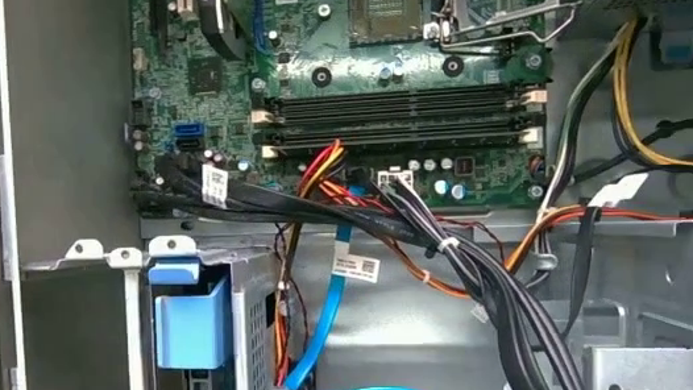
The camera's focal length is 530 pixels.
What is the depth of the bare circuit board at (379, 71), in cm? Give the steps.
True size ≈ 24.4 cm
Endpoints: (135, 71), (548, 71)
Size in pixels = 548 - 135 = 413 px
Distance from the camera = focal length * true size / size in pixels = 530 * 24.4 / 413 = 31.3 cm
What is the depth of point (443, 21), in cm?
29.2
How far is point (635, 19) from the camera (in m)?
0.267
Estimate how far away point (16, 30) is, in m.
0.204
